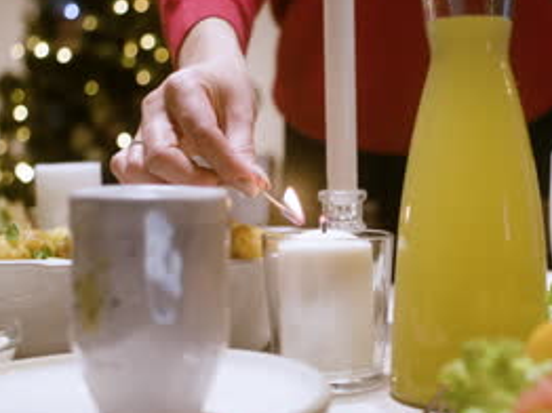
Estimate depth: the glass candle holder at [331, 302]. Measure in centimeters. About 79.2 centimeters.
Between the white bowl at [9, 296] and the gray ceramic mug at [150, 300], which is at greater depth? That would be the white bowl.
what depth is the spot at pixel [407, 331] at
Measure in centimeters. 76.2 centimeters or so.
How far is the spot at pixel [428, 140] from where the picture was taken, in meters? That's 0.770 meters.
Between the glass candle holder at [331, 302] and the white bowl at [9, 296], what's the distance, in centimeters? Around 21.8 centimeters, point to point.
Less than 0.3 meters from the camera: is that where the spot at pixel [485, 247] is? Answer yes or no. No.
